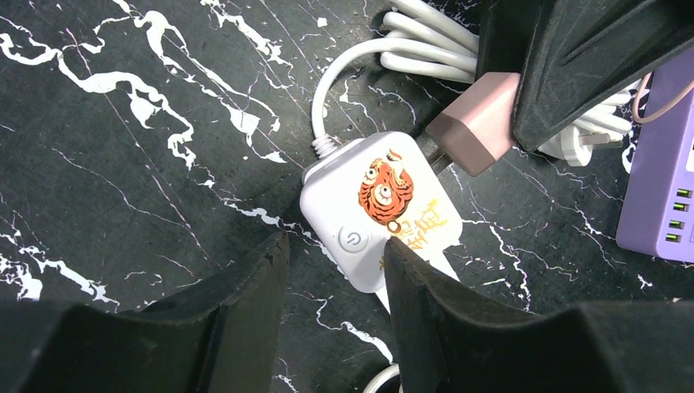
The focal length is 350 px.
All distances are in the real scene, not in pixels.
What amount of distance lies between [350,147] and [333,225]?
4.9 centimetres

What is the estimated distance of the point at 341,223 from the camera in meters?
0.148

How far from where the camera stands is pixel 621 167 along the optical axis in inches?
10.34

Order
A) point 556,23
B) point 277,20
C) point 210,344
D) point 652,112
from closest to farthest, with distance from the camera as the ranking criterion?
point 210,344, point 556,23, point 277,20, point 652,112

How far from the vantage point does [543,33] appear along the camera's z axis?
13.9cm

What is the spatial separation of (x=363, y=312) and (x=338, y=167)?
13.9 cm

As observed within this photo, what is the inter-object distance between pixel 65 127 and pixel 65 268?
8.9 centimetres

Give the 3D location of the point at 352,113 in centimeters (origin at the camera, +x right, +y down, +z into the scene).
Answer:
(0.8, -5.7, 23.3)

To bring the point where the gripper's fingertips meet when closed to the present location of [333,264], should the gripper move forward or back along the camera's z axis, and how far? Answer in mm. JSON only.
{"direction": "forward", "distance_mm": 94}

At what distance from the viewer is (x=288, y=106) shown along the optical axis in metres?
0.227

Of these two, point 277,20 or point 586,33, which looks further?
point 277,20

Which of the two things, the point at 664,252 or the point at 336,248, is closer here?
the point at 336,248

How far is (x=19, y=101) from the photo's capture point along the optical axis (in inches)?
8.18

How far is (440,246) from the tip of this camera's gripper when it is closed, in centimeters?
4.6

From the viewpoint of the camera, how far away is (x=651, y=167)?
0.816 ft

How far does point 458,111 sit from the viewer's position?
16.2cm

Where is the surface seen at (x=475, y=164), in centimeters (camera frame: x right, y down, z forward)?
(6.2, -1.6, 16.2)

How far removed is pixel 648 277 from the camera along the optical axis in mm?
277

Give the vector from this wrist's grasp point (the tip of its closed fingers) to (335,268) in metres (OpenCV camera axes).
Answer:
(-0.001, 0.030, 0.094)

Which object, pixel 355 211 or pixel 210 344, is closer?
pixel 210 344

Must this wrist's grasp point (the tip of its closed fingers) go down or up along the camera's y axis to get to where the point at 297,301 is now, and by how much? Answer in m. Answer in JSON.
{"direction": "down", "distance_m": 0.052}

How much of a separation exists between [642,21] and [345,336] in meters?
0.232

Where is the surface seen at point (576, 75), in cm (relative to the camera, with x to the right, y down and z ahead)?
(9.7, -5.1, 14.4)

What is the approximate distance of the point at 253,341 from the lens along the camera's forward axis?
0.292 feet

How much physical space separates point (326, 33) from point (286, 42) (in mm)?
26

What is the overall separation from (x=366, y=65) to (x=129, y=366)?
0.220 m

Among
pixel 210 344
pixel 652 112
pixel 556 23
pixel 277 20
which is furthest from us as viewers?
pixel 652 112
